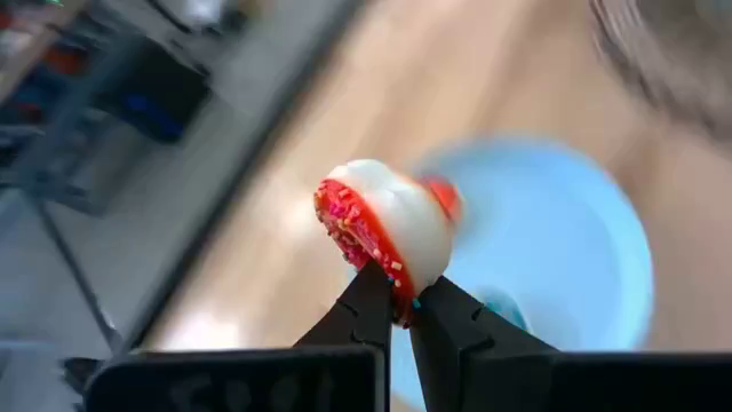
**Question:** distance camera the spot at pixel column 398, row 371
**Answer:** ~9.9 in

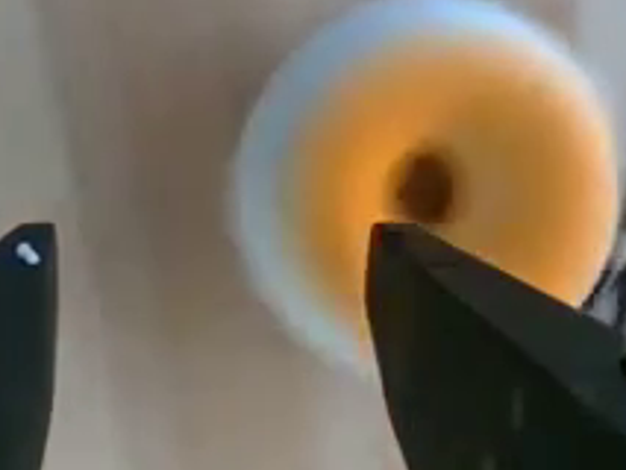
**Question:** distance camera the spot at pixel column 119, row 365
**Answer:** ~5.2 in

